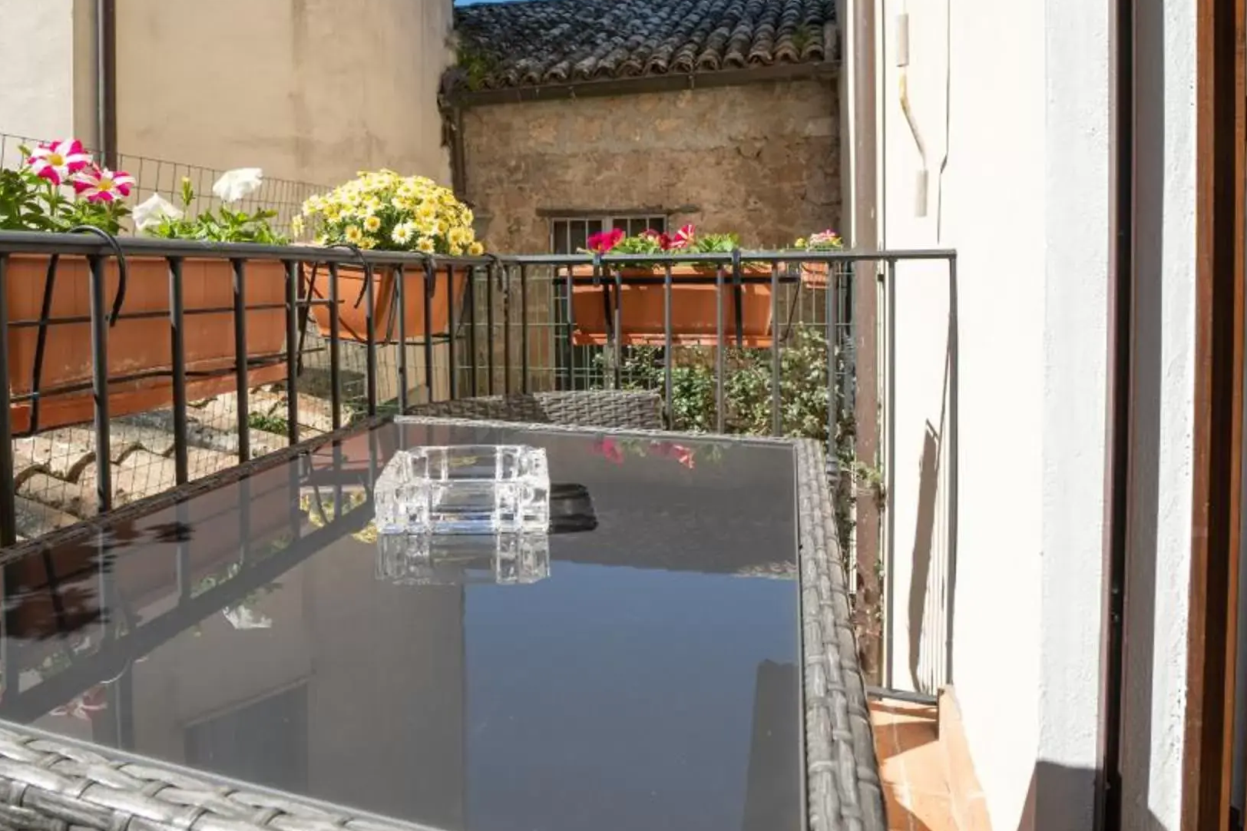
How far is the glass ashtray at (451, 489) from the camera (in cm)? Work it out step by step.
Endpoints: (374, 489), (550, 489)
Physical size ~ 20.6 cm
Apparent size = 550 - 374 = 176 px
Focal length ~ 970 px
Depth = focal length * physical size / apparent size = 970 * 20.6 / 176 = 113.5 cm
